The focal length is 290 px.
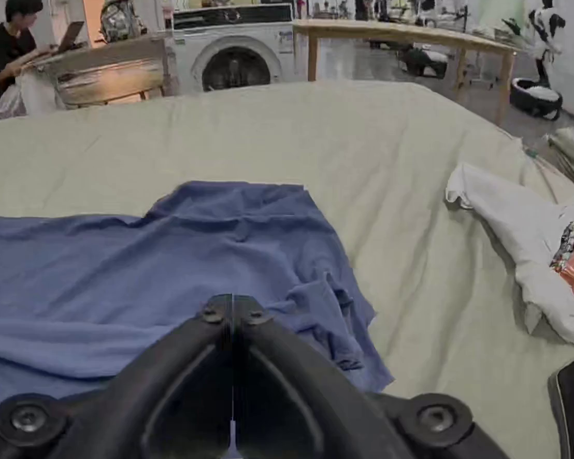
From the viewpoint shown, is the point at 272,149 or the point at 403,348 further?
the point at 272,149

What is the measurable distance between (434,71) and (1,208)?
4547 mm

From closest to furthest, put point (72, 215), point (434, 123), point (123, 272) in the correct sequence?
point (123, 272)
point (72, 215)
point (434, 123)

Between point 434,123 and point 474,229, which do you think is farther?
point 434,123

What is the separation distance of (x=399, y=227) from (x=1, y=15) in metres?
6.53

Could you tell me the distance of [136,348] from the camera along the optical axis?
23.7 cm

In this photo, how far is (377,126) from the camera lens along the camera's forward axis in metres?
0.61

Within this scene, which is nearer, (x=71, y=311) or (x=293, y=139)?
(x=71, y=311)

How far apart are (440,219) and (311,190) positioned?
19.0 cm

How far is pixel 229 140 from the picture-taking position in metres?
0.55

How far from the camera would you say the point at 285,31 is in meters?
1.17

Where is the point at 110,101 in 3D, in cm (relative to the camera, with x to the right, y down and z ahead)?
(-95.9, -67.4, 129.2)

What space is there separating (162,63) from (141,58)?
13.2 cm

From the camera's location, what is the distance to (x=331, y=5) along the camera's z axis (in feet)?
19.56

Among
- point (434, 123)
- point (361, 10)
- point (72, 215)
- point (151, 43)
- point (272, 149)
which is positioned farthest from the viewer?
point (361, 10)

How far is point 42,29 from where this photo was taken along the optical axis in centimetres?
326.6

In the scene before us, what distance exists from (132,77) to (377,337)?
195.8cm

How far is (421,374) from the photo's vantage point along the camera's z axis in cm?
23.4

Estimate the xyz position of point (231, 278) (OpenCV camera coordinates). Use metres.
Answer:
(-0.055, 0.052, 0.300)

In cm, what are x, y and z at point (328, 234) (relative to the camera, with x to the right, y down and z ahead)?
(4.8, 0.7, 34.7)

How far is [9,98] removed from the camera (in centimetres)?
104.5

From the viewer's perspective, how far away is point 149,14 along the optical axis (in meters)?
4.30

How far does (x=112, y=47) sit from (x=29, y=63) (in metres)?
0.55
